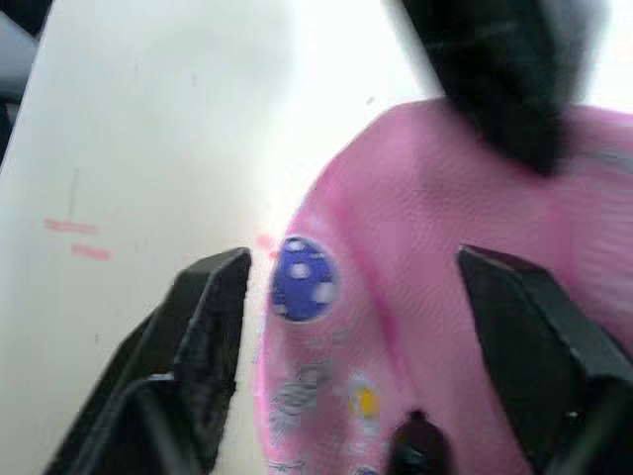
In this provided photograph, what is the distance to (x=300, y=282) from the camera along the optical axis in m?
0.121

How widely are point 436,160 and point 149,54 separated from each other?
0.185 metres

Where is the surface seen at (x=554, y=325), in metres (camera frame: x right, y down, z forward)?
(0.039, 0.015, 0.063)

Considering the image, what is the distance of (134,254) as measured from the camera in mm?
190

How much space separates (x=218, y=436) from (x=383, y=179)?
0.080 m

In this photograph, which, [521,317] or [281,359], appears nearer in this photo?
[521,317]

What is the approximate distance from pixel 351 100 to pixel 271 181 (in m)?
0.080

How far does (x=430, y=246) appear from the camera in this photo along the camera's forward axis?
11.1 centimetres

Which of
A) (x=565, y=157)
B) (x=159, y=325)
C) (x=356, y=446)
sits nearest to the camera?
(x=159, y=325)

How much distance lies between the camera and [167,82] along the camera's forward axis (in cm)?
21.6

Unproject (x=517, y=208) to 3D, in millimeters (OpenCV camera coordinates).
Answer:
(52, -7, 100)

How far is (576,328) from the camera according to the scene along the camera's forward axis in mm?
62

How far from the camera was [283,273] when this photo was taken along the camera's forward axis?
0.123m

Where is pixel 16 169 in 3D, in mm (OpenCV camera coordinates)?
(-143, -31, 183)

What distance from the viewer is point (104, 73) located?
0.678ft

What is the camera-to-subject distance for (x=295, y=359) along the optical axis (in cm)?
11.8

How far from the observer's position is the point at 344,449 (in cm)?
11.3

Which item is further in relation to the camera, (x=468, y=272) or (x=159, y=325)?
(x=468, y=272)

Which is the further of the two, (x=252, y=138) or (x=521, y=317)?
(x=252, y=138)

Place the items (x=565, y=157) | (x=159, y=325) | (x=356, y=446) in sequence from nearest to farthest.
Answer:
(x=159, y=325) < (x=565, y=157) < (x=356, y=446)

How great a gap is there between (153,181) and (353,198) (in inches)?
4.98

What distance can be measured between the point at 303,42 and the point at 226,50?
5.1 cm
